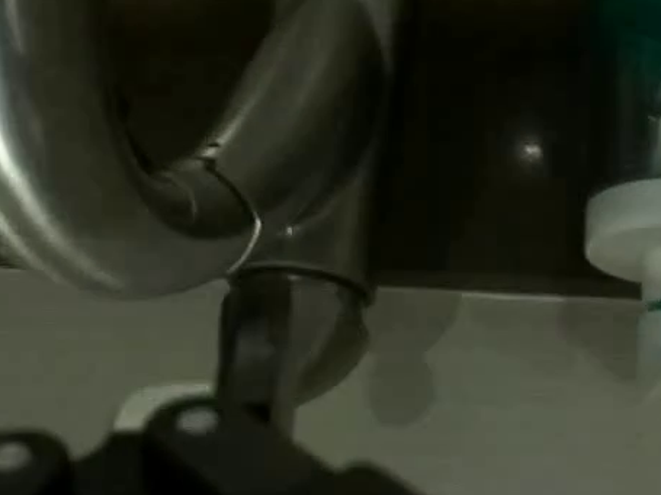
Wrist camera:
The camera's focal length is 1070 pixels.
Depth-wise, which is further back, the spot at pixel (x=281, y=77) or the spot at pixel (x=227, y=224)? spot at pixel (x=281, y=77)
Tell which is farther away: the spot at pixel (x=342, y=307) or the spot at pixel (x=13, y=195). spot at pixel (x=342, y=307)
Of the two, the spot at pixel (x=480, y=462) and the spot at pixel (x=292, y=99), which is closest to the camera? spot at pixel (x=292, y=99)
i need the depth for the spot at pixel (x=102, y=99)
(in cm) 18.7
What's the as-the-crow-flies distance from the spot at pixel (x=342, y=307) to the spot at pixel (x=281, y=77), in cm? 7.5
